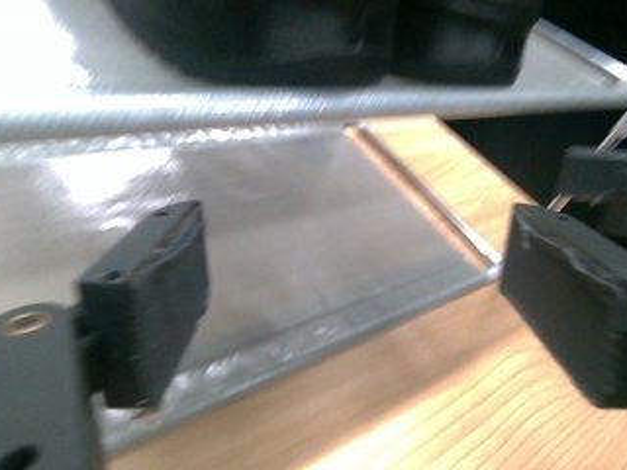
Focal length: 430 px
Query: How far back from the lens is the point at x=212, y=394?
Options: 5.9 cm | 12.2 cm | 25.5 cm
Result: 25.5 cm
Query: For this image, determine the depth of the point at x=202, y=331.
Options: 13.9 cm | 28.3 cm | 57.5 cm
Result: 28.3 cm
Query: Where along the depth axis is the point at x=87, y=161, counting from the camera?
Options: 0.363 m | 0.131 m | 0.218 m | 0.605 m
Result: 0.363 m
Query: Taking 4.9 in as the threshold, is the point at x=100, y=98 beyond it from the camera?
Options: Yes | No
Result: No
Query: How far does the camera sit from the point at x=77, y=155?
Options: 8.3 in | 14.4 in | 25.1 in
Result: 14.4 in
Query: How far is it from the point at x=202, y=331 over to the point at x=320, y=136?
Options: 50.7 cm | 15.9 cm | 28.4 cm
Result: 28.4 cm
